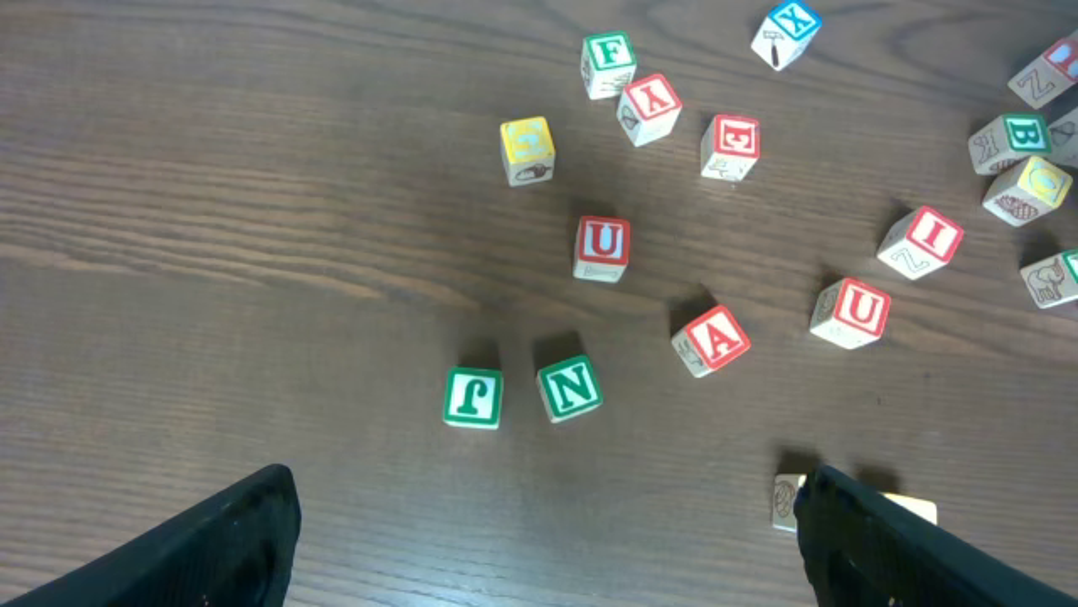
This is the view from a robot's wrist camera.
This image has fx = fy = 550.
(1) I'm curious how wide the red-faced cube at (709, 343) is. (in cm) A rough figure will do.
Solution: 4 cm
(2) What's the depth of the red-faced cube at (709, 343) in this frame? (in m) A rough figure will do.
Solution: 0.32 m
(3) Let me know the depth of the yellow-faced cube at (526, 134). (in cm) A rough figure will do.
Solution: 35 cm
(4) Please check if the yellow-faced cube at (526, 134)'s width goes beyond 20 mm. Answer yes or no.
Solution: Yes
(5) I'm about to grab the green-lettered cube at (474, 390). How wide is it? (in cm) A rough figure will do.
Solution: 3 cm
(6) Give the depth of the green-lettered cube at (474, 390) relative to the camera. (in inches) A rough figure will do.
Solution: 12 in
